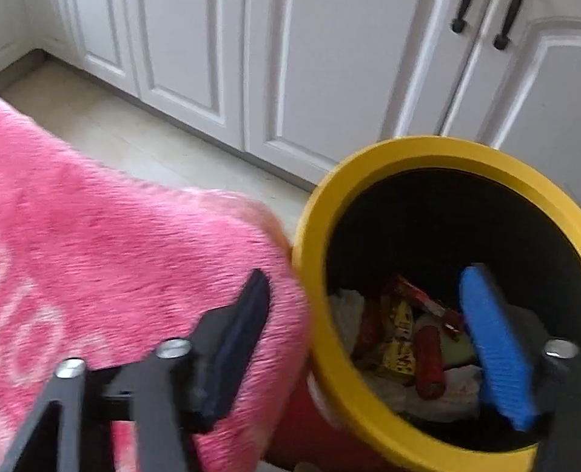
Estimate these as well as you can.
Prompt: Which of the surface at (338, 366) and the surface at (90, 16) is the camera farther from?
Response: The surface at (90, 16).

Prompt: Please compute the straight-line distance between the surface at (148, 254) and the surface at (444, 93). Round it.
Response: 19 in.

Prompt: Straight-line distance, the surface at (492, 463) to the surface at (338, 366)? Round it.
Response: 4 in.

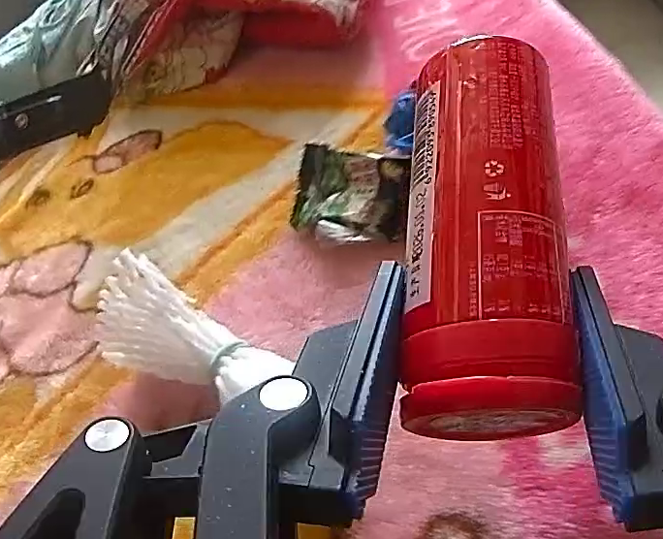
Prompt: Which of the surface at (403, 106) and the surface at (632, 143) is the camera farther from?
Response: The surface at (403, 106).

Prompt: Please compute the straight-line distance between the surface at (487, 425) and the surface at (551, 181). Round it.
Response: 2 in.

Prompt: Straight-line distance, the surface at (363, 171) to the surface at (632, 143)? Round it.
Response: 6 in.

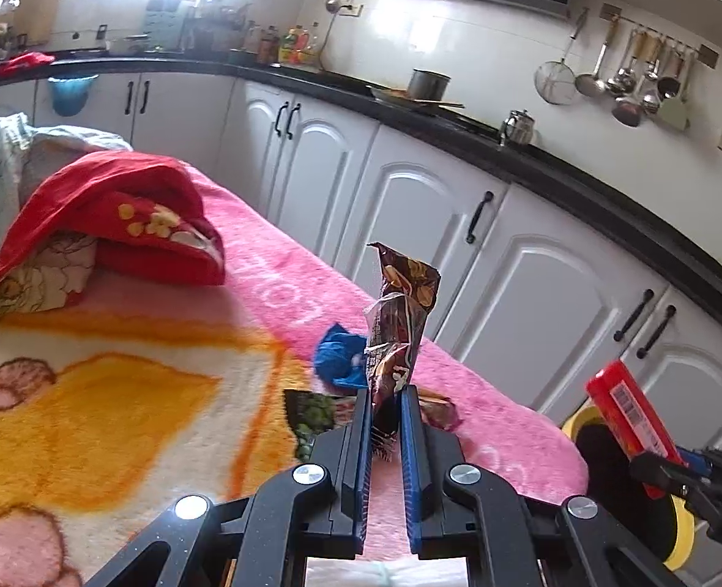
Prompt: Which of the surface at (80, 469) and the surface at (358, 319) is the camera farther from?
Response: The surface at (358, 319).

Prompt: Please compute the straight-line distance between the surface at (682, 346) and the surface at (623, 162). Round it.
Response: 29 in.

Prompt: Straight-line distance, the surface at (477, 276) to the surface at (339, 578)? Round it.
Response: 30 in.

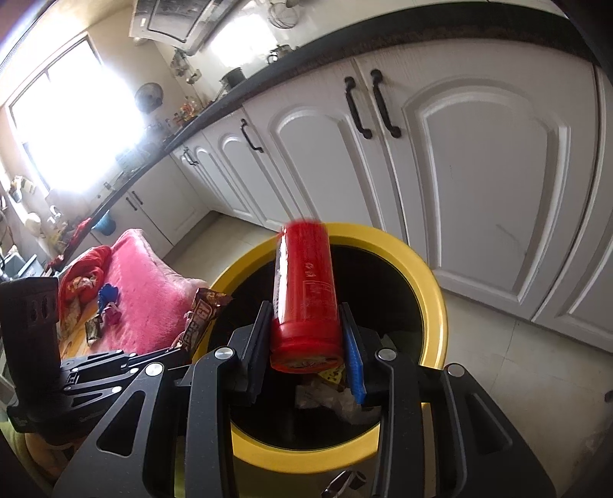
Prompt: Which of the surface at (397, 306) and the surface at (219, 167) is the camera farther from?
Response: The surface at (219, 167).

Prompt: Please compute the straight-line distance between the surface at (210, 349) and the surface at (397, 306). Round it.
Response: 9 in.

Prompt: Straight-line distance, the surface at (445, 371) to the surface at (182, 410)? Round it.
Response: 4 in.

